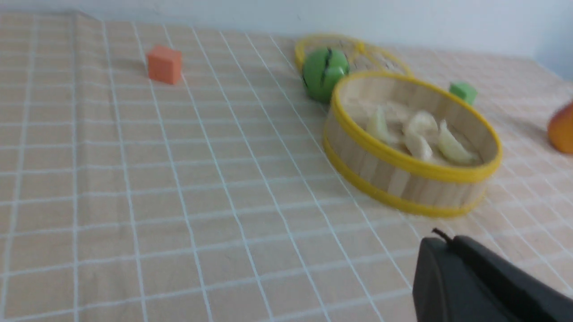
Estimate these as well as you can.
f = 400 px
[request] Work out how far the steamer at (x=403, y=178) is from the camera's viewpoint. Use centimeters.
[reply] Maybe 45.6 centimeters.
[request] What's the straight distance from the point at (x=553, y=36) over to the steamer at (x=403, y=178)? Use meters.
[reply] Around 0.861 meters, point to point.
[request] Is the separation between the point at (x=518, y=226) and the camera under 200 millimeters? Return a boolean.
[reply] False
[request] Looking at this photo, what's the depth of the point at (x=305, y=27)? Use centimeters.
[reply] Roughly 81.6 centimeters from the viewpoint.
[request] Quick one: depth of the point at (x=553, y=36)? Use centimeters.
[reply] I'd say 102.9 centimeters.
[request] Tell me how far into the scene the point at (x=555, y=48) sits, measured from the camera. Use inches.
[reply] 41.6 inches.
